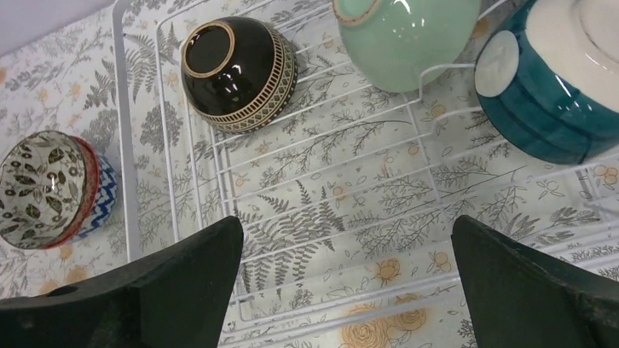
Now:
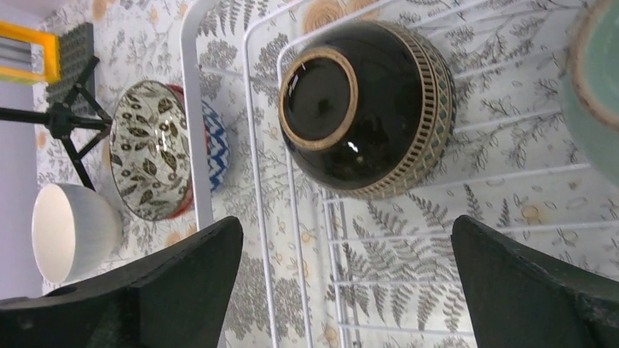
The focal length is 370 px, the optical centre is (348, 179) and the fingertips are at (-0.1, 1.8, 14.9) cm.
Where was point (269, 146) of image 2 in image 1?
[154, 183]
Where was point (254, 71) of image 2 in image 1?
[141, 129]
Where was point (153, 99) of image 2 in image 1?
[45, 149]
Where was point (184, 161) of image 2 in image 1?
[70, 204]
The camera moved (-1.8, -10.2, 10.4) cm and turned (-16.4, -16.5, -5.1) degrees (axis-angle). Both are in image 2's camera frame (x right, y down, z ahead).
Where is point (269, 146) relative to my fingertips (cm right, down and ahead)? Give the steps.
In image 1: (154, 183)
Lens distortion: small
With the camera's turn undone = (154, 183) rotated by (16.4, 16.5, 5.1) degrees = (275, 67)
Parallax in y = 67 - 146 = -79 px
Pixels from centre = 67 - 179 = -112 px
Depth = (focal length * move down - pixels from centre * move ahead) / parallax = (370 * (-10.2) - (-112) * 10.4) / (-79) = (-3774 - (-1164.8)) / (-79) = -2609.2 / (-79) = 33.0 cm
Right of the camera = (x - centre x) * depth / focal length = (269 - 348) * 33.0 / 370 = -7.0 cm
Down from the camera = (y - centre y) * depth / focal length = (146 - 179) * 33.0 / 370 = -2.9 cm
From the fingertips = (right, down, depth) - fingertips = (-7.0, -2.9, 33.0) - (-0.1, 1.8, 14.9) = (-6.9, -4.7, 18.1) cm
Between the fingers? no
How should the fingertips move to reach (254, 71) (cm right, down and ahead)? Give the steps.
In image 1: (141, 129)
Lens distortion: small
With the camera's turn undone = (141, 129) rotated by (16.4, 16.5, 5.1) degrees = (263, 12)
Parallax in y = 12 - 71 = -59 px
Pixels from centre = 12 - 179 = -167 px
Depth = (focal length * move down - pixels from centre * move ahead) / parallax = (370 * (-10.2) - (-167) * 10.4) / (-59) = (-3774 - (-1736.8)) / (-59) = -2037.2 / (-59) = 34.5 cm
Right of the camera = (x - centre x) * depth / focal length = (254 - 348) * 34.5 / 370 = -8.8 cm
Down from the camera = (y - centre y) * depth / focal length = (71 - 179) * 34.5 / 370 = -10.1 cm
From the fingertips = (right, down, depth) - fingertips = (-8.8, -10.1, 34.5) - (-0.1, 1.8, 14.9) = (-8.7, -11.9, 19.6) cm
Between the fingers? no
